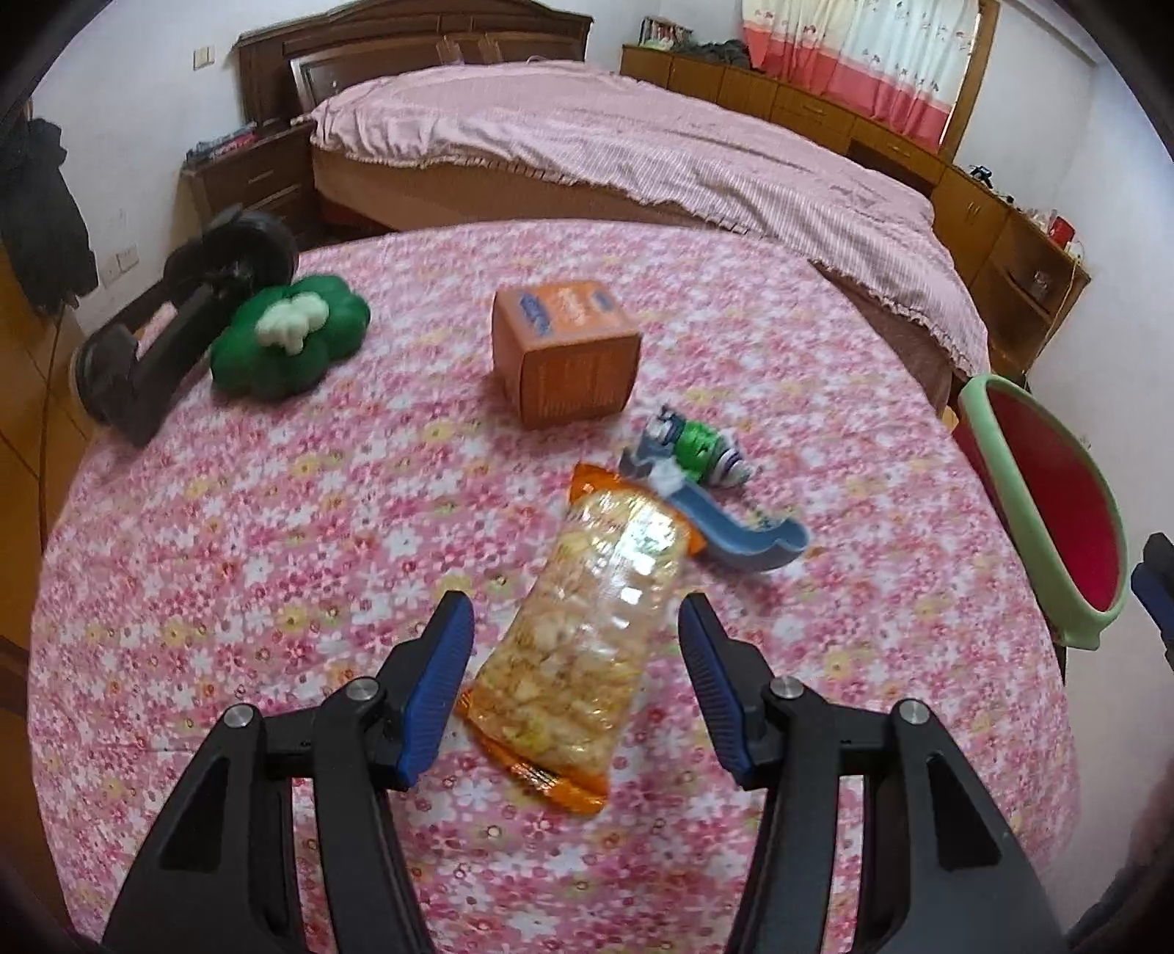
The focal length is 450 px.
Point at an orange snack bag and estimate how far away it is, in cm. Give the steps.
Position in the image: (588, 624)
Edges: (519, 606), (645, 669)
Size in the image = √((645 − 519)² + (669 − 606)²) = 141 px
True size ≈ 4.0 cm
Distance = focal length × true size / size in the image = 450 × 4.0 / 141 = 12.8 cm
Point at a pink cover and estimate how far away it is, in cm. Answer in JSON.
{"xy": [624, 147], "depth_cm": 71.3}
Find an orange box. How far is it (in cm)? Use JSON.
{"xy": [566, 353], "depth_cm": 15.8}
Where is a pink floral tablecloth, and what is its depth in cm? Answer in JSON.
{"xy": [294, 514], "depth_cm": 15.1}
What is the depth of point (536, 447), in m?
0.181
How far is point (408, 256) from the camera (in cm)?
26.4
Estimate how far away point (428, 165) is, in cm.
83.5
